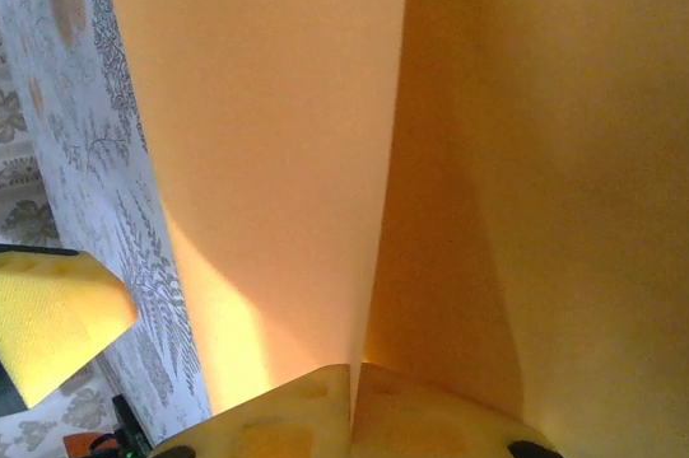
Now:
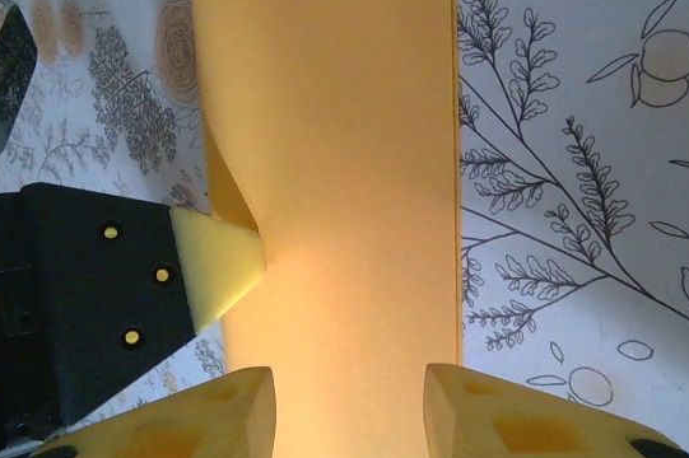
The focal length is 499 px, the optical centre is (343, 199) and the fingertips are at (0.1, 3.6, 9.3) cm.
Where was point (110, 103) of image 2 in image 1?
[117, 82]
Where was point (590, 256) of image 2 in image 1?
out of view
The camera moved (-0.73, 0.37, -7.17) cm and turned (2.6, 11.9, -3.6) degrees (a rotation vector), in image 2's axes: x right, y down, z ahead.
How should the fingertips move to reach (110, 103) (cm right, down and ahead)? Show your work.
Same point in image 1: (117, 82)
Lens distortion: small
Corrected for the turn = (117, 82) rotated by (-2.6, -11.9, 3.6) degrees = (-11, 73)
Disparity in x = -11 - 110 = -121 px
Pixels from centre = -11 - 343 = -354 px
Depth = (focal length · move right - pixels from centre · move ahead) / disparity = (499 · (-0.73) - (-354) · (-7.17)) / (-121) = (-364.27 - 2538.18) / (-121) = -2902.45 / (-121) = 24.0 cm
Right of the camera = (x - centre x) · depth / focal length = (110 - 343) · 24.0 / 499 = -11.2 cm
Down from the camera = (y - centre y) · depth / focal length = (103 - 199) · 24.0 / 499 = -4.6 cm
From the fingertips = (right, down, depth) - fingertips = (-11.2, -4.6, 24.0) - (0.1, 3.6, 9.3) = (-11.3, -8.2, 14.7) cm
Is that point where the fingertips would close? no
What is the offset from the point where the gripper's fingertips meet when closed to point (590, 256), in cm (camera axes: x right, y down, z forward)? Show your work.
Same point in image 1: out of view, so can't triangulate
Depth ≈ 10.3 cm
Right of the camera = (x - centre x) · depth / focal length = (590 - 343) · 10.3 / 499 = 5.1 cm
Down from the camera = (y - centre y) · depth / focal length = (256 - 199) · 10.3 / 499 = 1.2 cm
From the fingertips = (right, down, depth) - fingertips = (5.1, 1.2, 10.3) - (0.1, 3.6, 9.3) = (5.0, -2.4, 1.0) cm
Is that point where the fingertips would close? no
